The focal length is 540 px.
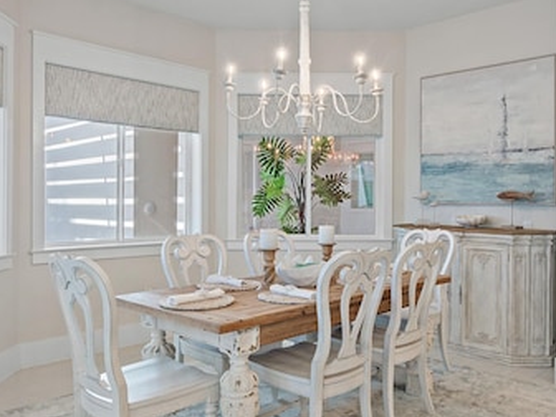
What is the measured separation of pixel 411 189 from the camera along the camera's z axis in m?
5.16

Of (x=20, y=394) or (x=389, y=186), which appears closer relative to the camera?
(x=20, y=394)

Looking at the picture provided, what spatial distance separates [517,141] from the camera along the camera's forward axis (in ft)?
14.6

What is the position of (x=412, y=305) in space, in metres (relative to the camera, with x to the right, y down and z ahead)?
(0.74, 0.53, 2.99)

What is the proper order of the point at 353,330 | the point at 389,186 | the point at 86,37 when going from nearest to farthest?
the point at 353,330, the point at 86,37, the point at 389,186

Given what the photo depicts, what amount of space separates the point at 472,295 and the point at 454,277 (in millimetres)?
197

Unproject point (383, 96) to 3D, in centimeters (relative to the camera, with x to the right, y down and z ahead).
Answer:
(101, -107, 517)

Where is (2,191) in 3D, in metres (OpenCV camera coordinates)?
(-1.87, -0.12, 3.71)

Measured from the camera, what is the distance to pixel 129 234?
4740mm

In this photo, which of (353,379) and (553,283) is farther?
(553,283)

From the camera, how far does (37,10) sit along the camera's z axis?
3976 mm

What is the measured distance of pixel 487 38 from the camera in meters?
4.62

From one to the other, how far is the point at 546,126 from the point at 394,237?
162cm

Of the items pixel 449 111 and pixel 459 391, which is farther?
pixel 449 111

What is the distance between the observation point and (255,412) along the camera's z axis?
233 centimetres

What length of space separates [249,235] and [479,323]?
1935 millimetres

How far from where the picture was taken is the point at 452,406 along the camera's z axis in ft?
10.6

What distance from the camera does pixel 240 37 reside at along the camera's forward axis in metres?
5.17

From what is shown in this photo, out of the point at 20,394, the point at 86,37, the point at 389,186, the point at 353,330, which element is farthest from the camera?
the point at 389,186

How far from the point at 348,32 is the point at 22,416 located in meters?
4.10

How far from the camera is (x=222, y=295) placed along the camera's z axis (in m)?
2.67

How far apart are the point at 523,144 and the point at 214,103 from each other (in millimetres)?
2754

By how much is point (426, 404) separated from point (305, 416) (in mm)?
696
